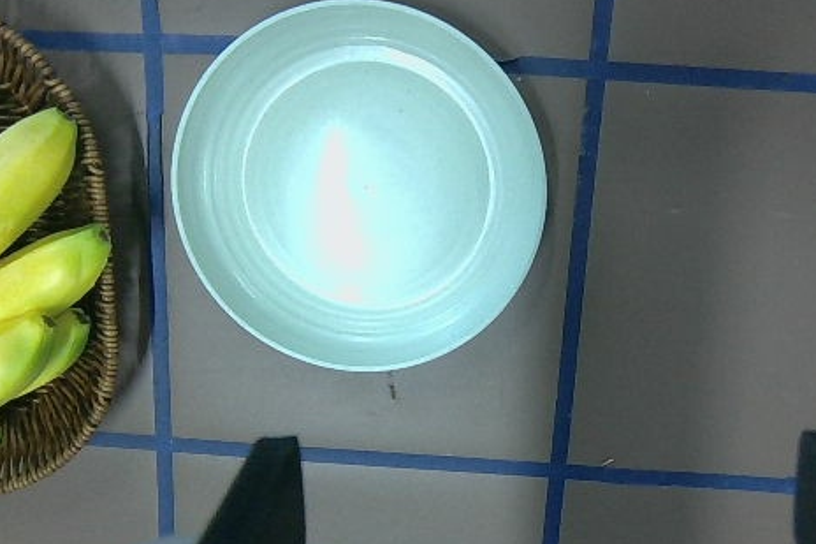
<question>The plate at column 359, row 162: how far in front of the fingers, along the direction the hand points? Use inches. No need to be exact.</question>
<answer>About 12 inches along the axis.</answer>
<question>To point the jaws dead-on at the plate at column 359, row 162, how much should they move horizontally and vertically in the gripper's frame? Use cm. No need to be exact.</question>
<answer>Shift 9 centimeters left and 3 centimeters up.</answer>
